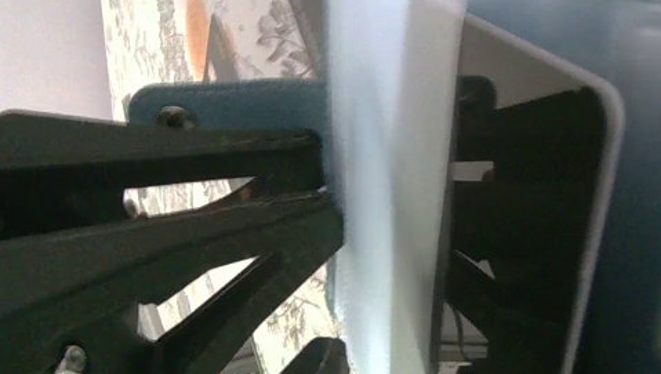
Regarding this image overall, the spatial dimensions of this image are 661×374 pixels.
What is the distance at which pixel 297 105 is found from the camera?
14.5 centimetres

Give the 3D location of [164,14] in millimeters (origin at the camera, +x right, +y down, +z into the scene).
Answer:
(-87, -92, 328)

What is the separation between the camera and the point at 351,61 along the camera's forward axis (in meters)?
0.12

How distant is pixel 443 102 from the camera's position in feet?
0.27

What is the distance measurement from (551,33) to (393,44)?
31mm

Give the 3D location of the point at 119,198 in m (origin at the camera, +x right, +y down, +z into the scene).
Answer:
(-0.053, 0.003, 0.161)

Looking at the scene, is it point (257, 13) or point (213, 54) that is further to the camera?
point (213, 54)

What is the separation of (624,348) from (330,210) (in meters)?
0.07

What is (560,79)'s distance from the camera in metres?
0.06

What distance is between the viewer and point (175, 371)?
0.15 meters

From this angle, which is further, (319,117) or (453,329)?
(319,117)

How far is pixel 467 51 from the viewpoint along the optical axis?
7.4cm

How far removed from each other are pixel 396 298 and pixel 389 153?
28 mm

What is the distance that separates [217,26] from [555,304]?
200 millimetres

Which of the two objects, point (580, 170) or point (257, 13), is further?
point (257, 13)

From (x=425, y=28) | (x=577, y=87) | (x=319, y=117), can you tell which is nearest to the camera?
(x=577, y=87)

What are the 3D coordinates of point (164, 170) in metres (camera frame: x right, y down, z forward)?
(-0.038, -0.004, 0.146)

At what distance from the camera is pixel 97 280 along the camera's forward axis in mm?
119

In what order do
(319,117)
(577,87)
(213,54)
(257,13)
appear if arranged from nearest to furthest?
1. (577,87)
2. (319,117)
3. (257,13)
4. (213,54)

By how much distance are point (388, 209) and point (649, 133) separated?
0.05 meters

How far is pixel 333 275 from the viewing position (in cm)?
16.2

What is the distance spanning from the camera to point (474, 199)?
0.08 meters
